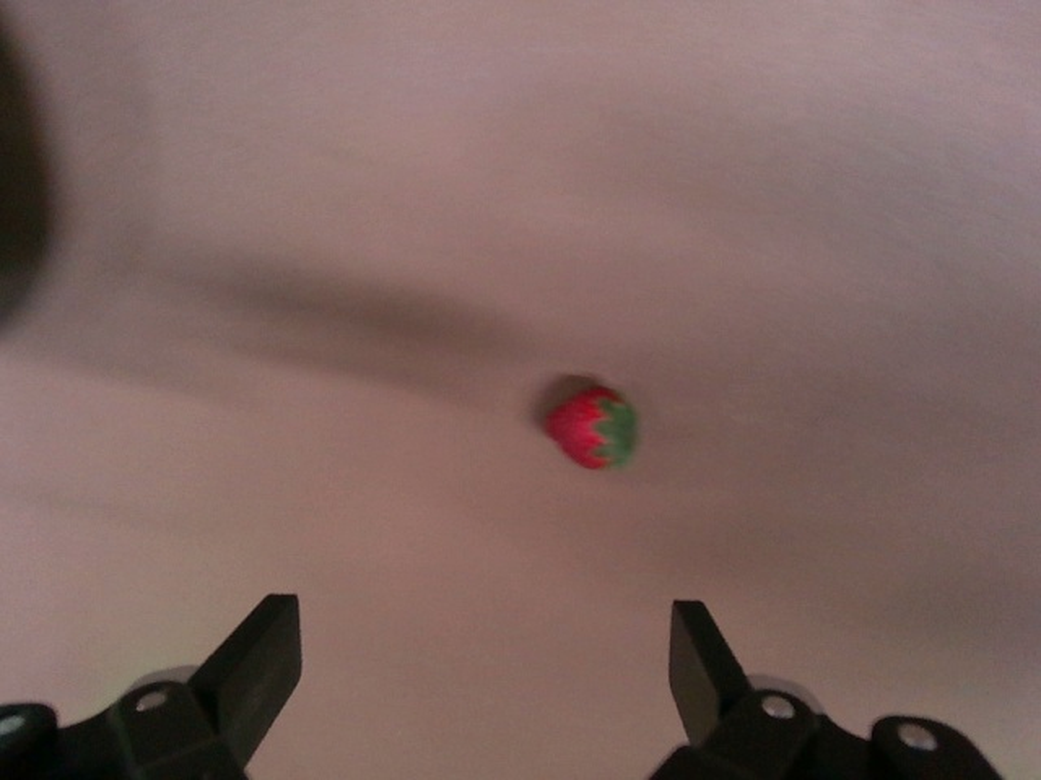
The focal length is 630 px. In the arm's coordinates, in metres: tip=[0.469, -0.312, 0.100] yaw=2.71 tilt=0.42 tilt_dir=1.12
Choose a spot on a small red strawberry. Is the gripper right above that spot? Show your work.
Small red strawberry: at (591, 426)
Spot straight below the gripper: (501, 421)
Error right in the image ≈ 0.033 m
Error up in the image ≈ 0.014 m
Image right, in the arm's axes = (cos(yaw), sin(yaw)) = (cos(2.71), sin(2.71)) = (-0.908, 0.418)
Image up, in the arm's axes = (-sin(yaw), cos(yaw)) = (-0.418, -0.908)
Move = error right × image right + error up × image up = 0.033 × (-0.908, 0.418) + 0.014 × (-0.418, -0.908) = (-0.036, 0.001) m
Goal = tip + move = (0.469, -0.312) + (-0.036, 0.001) = (0.433, -0.311) m
Distance to move = √((-0.036)² + 0.001²) = 0.036 m
Lined up (within 0.02 m)? 0.036 ≥ 0.02, so no
